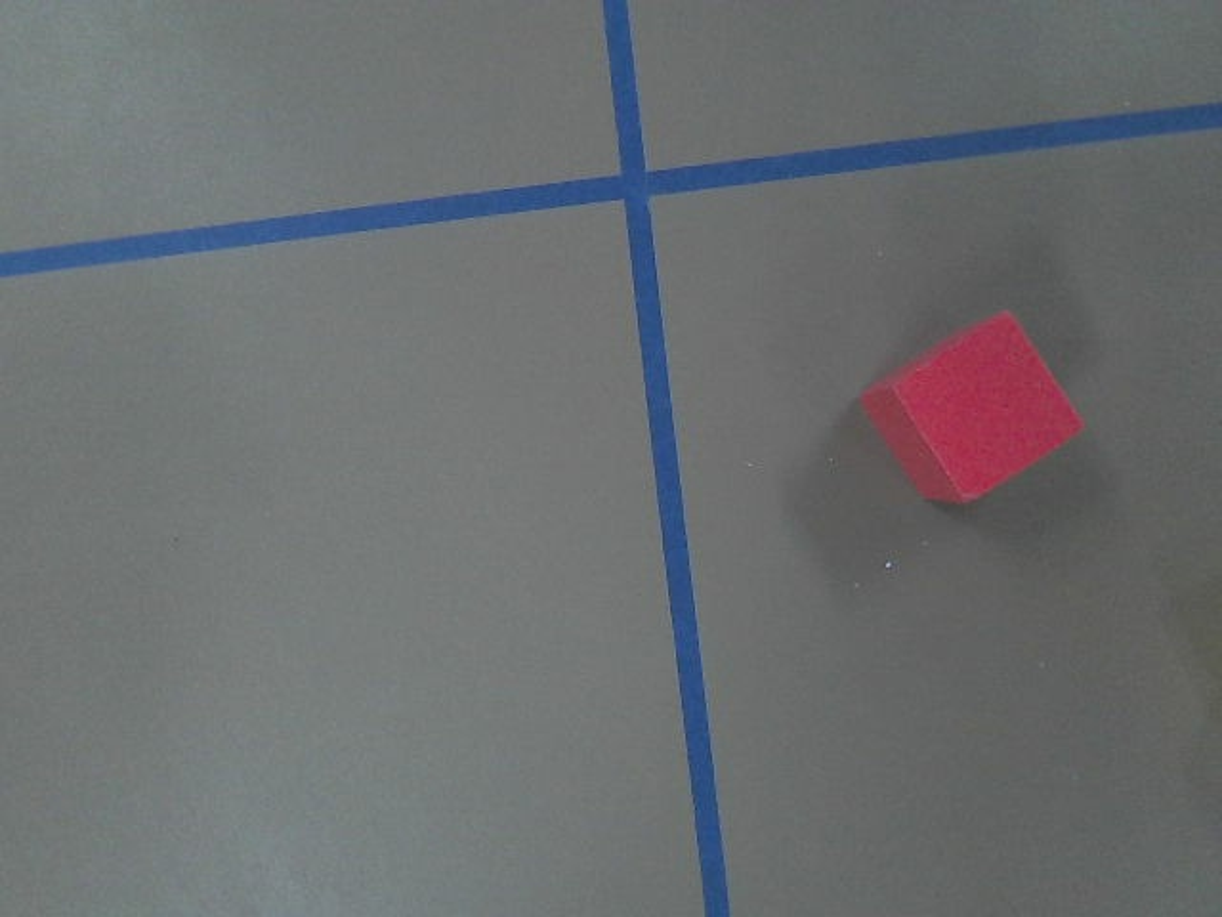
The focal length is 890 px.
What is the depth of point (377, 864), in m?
0.367
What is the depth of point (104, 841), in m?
0.371
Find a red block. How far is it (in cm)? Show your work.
Location: (974, 411)
Opposite edges: (931, 349), (1012, 475)
Size in the image = √((1012 − 931)² + (475 − 349)²) = 150 px
True size ≈ 5.1 cm
Distance = focal length × true size / size in the image = 890 × 5.1 / 150 = 30.3 cm
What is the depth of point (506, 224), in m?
0.362
